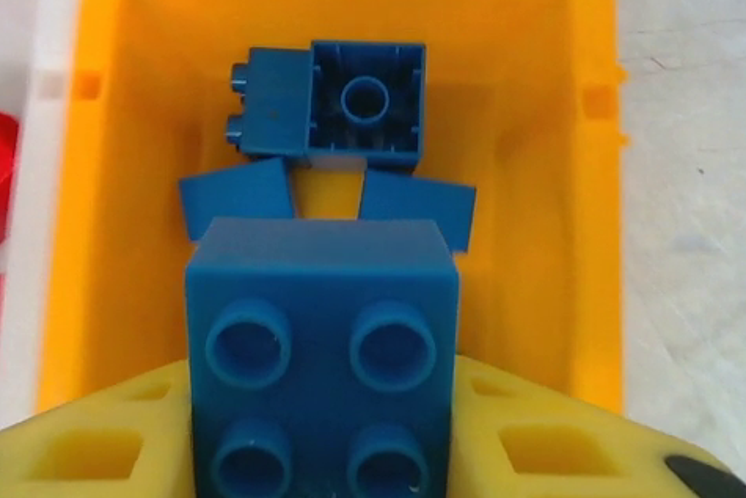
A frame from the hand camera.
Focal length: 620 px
Input: Checking alignment with the orange-yellow bin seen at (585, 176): does the arm go left or right?
Output: right
Input: Along the tool's pointing axis, how far past the tip is the orange-yellow bin?
Output: 1.8 in
Input: Are the gripper fingertips closer than 2 in to the blue brick?
Output: yes
Input: Up or down, going by the wrist camera, to point the end effector at the orange-yellow bin?
Output: up
